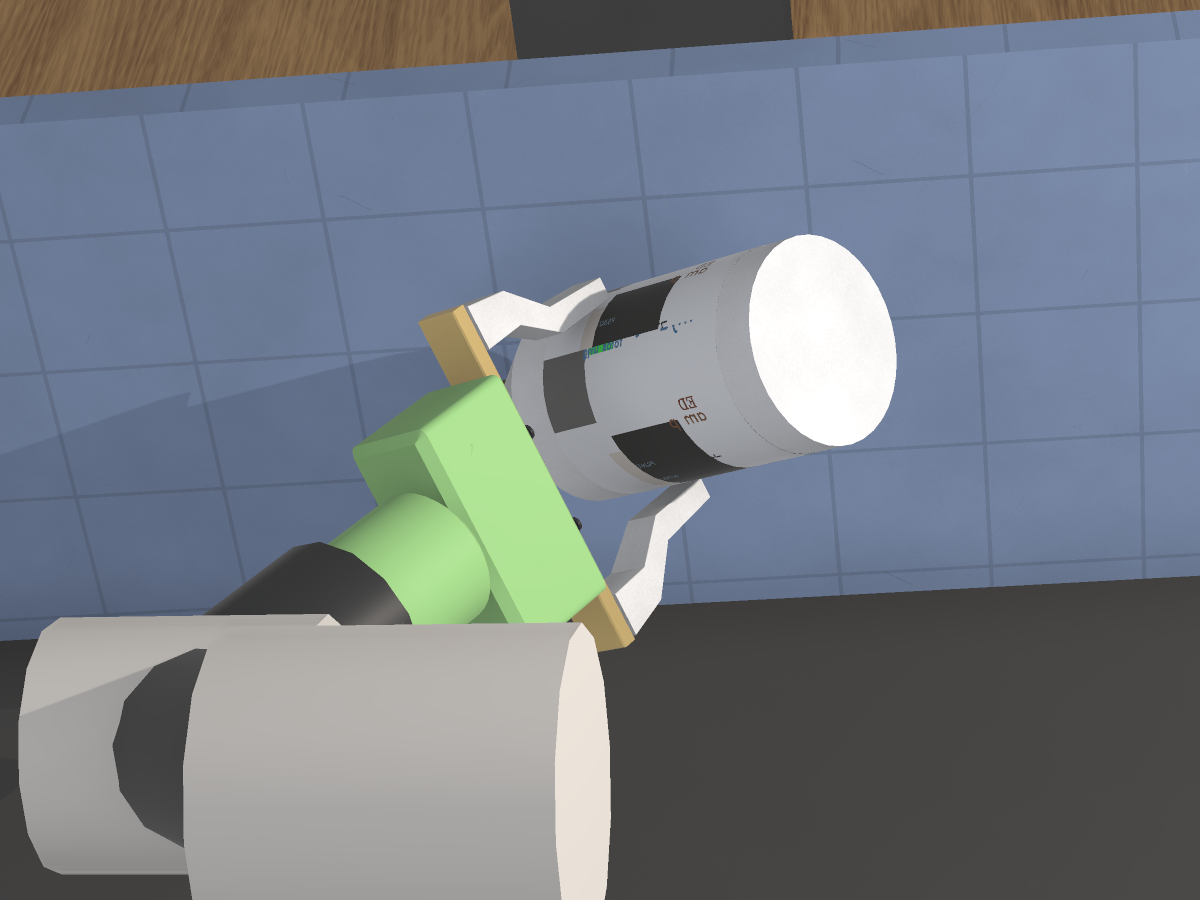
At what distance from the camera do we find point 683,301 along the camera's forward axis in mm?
1030

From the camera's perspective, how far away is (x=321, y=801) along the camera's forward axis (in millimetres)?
679

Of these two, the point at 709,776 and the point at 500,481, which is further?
the point at 709,776

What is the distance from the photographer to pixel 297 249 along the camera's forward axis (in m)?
1.132

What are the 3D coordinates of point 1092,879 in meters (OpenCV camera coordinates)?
(0.165, 0.144, 1.069)

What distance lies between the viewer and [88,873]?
36.64 inches

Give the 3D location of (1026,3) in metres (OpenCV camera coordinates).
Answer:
(0.409, -0.428, 3.066)

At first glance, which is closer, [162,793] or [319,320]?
[162,793]

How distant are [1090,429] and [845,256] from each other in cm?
16.4

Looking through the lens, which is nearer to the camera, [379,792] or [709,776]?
[379,792]

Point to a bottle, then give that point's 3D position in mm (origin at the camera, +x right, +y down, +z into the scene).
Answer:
(710, 371), at (35, -25, 1015)

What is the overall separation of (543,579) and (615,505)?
0.182 m

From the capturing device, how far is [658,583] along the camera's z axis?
105.9 centimetres

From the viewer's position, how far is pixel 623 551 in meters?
1.068

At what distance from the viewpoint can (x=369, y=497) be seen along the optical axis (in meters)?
1.194

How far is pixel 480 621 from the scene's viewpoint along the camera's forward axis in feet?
3.310

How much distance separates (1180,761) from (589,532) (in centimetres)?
23.6

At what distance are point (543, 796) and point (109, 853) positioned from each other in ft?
0.898
